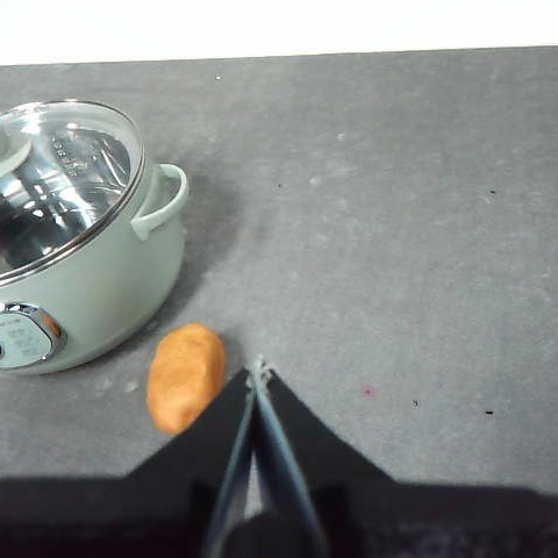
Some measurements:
- How far forward, along the gripper's axis, is the orange-brown rounded potato from the tips of the jaws (cm)?
= 23.0
- Do I correct left or right to get aligned with the orange-brown rounded potato?
= left
